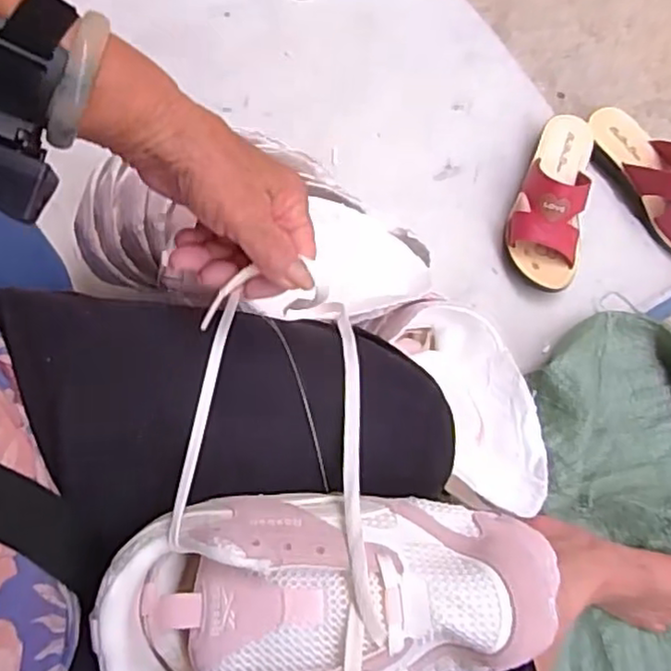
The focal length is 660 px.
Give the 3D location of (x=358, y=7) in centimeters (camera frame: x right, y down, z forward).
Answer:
(3.3, -46.5, 90.1)

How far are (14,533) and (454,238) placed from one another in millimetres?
633

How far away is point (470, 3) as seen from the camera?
0.909 metres

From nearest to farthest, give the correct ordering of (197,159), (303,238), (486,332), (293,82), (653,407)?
(197,159) → (303,238) → (486,332) → (653,407) → (293,82)

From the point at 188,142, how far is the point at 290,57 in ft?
2.120

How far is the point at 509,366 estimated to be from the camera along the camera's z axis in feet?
2.166

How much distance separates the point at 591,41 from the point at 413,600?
85.5 cm

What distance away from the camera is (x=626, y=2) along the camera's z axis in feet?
3.048

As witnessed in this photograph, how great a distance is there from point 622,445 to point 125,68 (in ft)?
2.224

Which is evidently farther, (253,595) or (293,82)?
(293,82)

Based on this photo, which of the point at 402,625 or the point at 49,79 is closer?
the point at 49,79

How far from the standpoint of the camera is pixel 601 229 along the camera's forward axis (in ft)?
2.722

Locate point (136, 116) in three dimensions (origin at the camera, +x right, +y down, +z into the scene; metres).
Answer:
(-0.093, -0.102, 0.297)

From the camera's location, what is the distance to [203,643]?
0.334 metres

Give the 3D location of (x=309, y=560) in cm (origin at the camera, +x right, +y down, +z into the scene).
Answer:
(-1.3, 10.7, 33.2)

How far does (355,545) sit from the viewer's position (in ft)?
1.120

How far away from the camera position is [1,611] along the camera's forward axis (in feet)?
0.966

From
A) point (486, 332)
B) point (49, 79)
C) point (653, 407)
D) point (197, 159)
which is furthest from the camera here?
point (653, 407)

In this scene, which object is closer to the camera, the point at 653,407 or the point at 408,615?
the point at 408,615

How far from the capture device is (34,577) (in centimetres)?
31.9

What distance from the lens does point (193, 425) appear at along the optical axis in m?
0.367

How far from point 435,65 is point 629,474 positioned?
1.844 feet

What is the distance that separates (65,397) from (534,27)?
0.838 m
